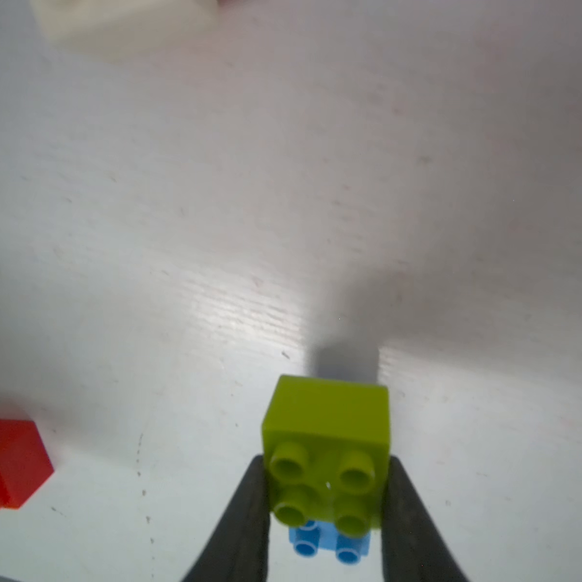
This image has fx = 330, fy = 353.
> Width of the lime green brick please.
About 0.03 metres
